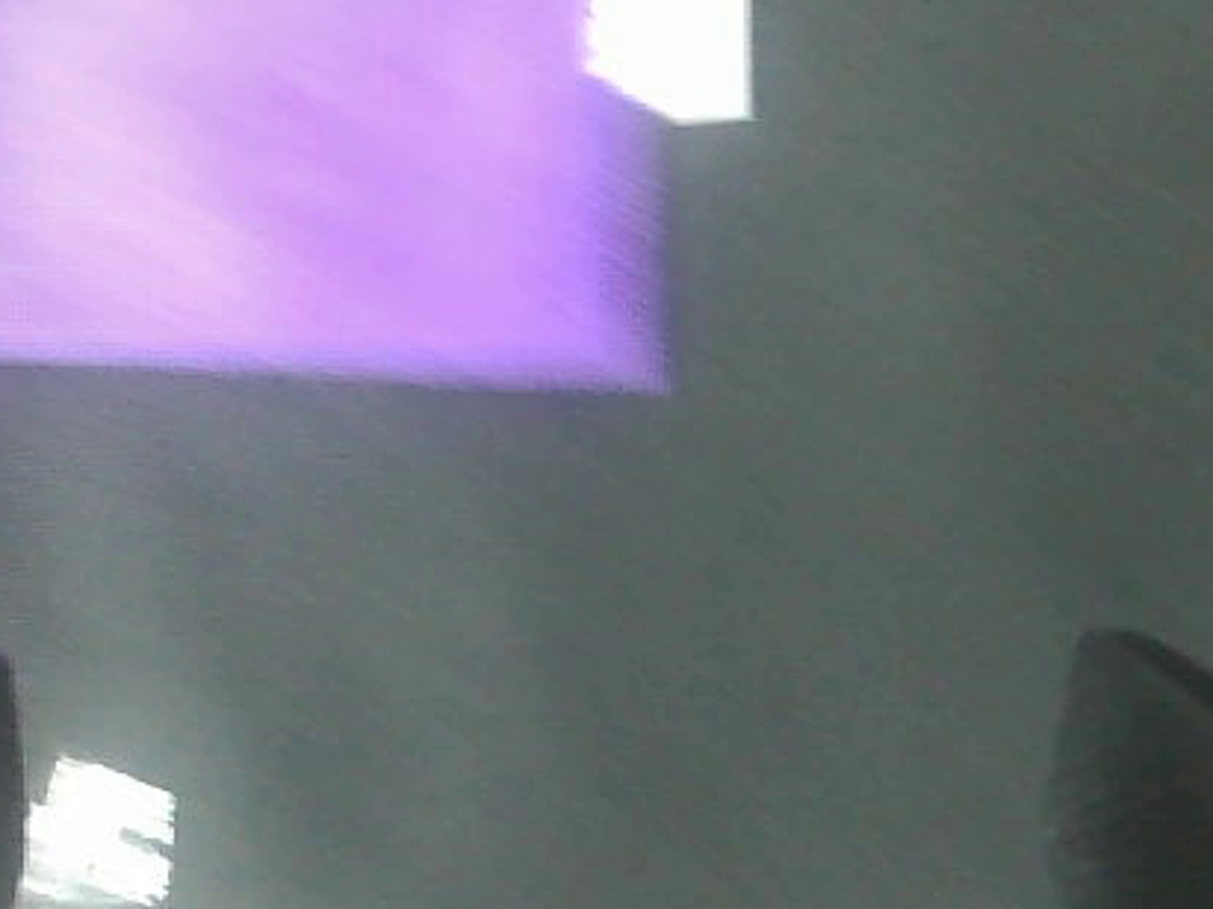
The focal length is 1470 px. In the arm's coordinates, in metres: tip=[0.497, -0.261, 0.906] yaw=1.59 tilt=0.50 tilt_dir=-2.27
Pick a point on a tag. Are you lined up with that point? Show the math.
Tag: at (668, 25)
Where the gripper would land: (841, 507)
Gap right in the picture ≈ -0.034 m
Gap up in the picture ≈ 0.089 m
Picture right, in the arm's axes = (cos(yaw), sin(yaw)) = (cos(1.59), sin(1.59)) = (-0.019, 1.000)
Picture up, in the arm's axes = (-sin(yaw), cos(yaw)) = (-1.000, -0.019)
Move = gap right × picture right + gap up × picture up = -0.034 × (-0.019, 1.000) + 0.089 × (-1.000, -0.019) = (-0.088, -0.036) m
New position = tip + move = (0.497, -0.261) + (-0.088, -0.036) = (0.409, -0.297) m
Length of the move = √((-0.088)² + (-0.036)²) = 0.095 m
Lined up (within 0.02 m)? 0.095 ≥ 0.02, so no
